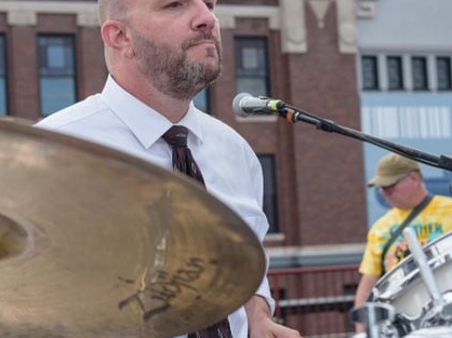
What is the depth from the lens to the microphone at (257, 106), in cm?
267.6
